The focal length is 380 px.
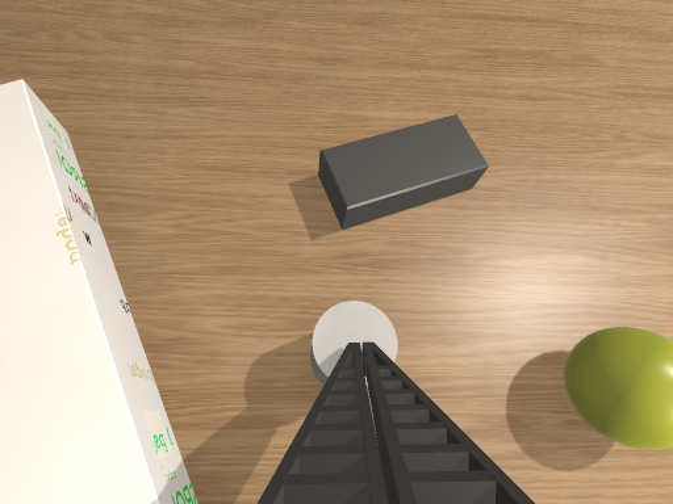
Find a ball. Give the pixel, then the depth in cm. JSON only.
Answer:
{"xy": [623, 386], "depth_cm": 16.7}

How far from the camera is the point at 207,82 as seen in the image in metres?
0.28

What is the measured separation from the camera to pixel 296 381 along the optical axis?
201mm

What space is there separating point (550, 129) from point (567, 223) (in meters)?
0.08

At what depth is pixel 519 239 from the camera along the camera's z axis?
247 millimetres

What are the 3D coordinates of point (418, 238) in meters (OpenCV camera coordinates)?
(0.052, -0.009, 0.241)

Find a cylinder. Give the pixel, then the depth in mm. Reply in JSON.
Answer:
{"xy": [346, 331], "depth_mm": 167}

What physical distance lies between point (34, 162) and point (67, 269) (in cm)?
6.4

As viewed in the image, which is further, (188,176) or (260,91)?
(260,91)

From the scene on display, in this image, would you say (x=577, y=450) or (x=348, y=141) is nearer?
(x=577, y=450)

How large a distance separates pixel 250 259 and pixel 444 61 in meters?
0.23

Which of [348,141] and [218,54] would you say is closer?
[348,141]

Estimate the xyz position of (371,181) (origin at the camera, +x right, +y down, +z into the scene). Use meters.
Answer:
(0.020, -0.041, 0.221)

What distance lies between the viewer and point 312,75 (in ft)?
0.94

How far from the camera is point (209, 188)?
0.794 ft

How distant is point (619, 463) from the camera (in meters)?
0.20

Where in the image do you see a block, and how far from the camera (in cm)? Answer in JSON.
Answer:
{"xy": [400, 169], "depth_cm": 22.6}

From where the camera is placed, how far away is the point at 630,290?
239 millimetres

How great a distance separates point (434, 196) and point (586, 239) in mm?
107

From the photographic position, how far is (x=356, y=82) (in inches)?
11.35
